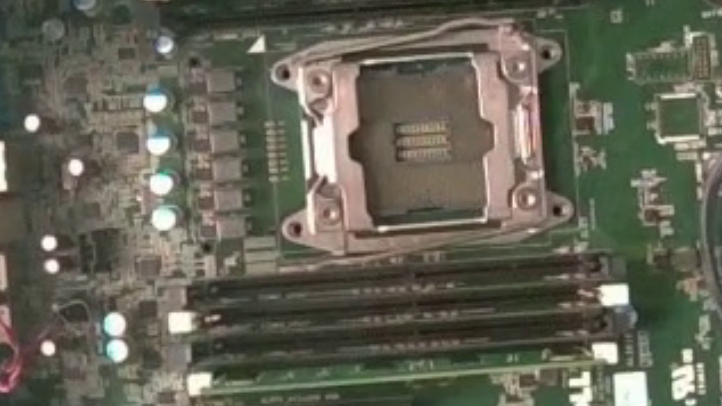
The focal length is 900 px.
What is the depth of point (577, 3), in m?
0.321
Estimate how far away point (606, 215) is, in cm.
32.3
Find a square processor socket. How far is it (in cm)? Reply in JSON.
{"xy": [422, 124], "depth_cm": 32.0}
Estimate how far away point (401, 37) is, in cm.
31.9
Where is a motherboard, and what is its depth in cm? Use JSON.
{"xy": [361, 153], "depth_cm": 32.0}
